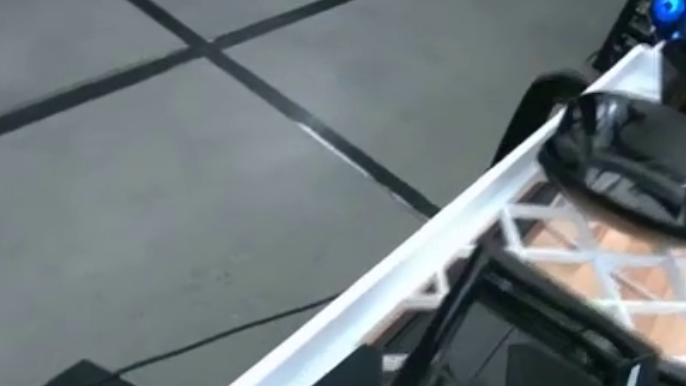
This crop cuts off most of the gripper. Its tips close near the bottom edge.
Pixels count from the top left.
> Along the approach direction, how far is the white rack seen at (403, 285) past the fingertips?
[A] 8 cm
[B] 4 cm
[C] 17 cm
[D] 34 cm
[A]
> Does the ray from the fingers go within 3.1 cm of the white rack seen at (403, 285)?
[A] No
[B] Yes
[B]
